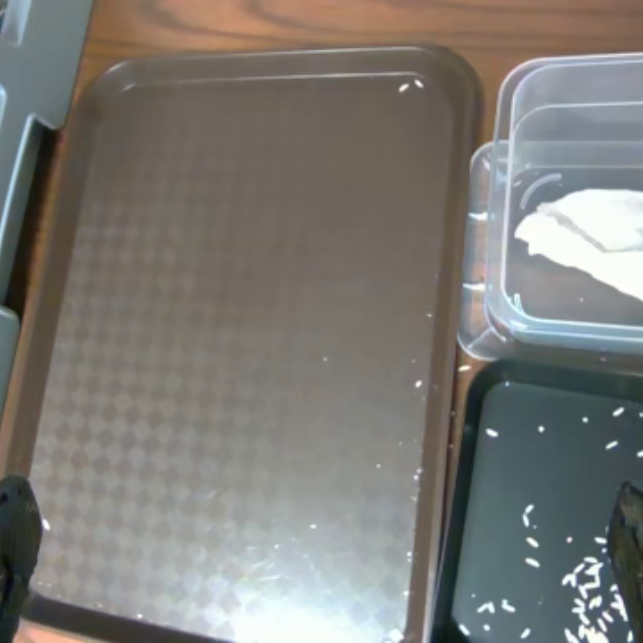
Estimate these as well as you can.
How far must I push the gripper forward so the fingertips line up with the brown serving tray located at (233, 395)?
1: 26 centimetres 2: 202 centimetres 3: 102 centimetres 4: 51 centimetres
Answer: 1
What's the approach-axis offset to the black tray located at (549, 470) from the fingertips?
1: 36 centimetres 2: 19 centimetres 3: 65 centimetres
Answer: 2
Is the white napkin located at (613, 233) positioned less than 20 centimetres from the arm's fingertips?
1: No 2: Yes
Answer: 1
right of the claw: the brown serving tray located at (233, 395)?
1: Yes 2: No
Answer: 2
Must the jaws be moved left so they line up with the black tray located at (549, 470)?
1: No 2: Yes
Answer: 1
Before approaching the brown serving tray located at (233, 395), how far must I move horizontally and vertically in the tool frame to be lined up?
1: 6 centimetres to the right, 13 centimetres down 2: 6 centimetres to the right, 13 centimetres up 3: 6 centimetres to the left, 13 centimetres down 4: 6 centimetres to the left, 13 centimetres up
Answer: 3
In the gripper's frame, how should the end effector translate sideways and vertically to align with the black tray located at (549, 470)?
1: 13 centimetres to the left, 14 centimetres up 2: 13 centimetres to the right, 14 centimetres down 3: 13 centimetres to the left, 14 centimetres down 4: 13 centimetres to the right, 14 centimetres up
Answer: 2
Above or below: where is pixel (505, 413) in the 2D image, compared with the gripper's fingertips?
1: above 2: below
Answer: 1
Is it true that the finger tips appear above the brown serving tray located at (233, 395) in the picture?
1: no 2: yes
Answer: 1
